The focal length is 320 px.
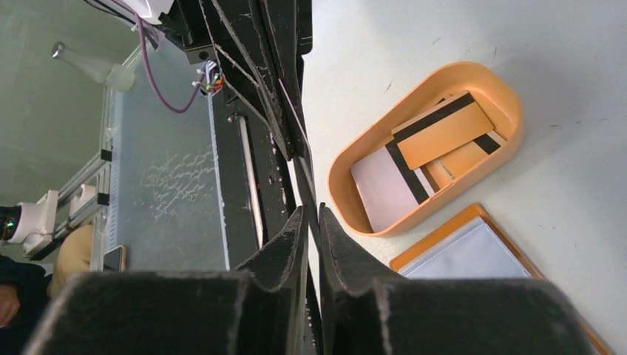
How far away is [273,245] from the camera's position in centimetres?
9.7

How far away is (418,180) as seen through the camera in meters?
0.318

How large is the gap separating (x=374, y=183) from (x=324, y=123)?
121 mm

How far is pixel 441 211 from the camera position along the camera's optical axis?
310 millimetres

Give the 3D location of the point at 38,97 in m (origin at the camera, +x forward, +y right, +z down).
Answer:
(1.265, -1.114, -0.320)

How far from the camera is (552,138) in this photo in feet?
0.893

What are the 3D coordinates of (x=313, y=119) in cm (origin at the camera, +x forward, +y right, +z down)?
(43.9, -0.4, -8.0)

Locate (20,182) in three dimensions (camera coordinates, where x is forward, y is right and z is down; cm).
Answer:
(135.4, -127.1, 2.0)

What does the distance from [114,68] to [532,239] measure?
95.8cm

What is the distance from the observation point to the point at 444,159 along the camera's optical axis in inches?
12.38

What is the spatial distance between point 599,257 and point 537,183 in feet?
0.225

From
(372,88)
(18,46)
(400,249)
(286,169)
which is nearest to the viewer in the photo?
(400,249)

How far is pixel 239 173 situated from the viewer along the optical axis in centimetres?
49.4

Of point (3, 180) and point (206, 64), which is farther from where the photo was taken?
point (3, 180)

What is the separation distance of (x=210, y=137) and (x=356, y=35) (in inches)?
11.94

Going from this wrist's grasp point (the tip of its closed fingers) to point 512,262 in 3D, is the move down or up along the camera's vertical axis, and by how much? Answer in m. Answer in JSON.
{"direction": "down", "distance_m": 0.053}

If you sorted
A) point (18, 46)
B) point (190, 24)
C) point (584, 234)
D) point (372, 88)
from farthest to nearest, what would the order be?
point (18, 46) > point (372, 88) > point (584, 234) > point (190, 24)

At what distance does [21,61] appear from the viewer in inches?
46.56

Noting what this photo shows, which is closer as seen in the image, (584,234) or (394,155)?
(584,234)

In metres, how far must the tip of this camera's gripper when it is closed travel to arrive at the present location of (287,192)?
0.286

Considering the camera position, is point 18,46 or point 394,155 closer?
point 394,155

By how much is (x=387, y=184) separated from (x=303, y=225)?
23.7 centimetres

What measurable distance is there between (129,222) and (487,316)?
75.7 cm

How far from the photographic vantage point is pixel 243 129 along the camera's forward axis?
0.518 metres

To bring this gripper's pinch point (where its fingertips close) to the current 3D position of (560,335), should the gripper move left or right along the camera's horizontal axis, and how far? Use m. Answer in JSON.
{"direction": "right", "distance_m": 0.024}

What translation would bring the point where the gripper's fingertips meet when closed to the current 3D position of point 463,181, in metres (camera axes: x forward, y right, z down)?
(0.125, 0.129, -0.014)

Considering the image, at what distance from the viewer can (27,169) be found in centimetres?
135.0
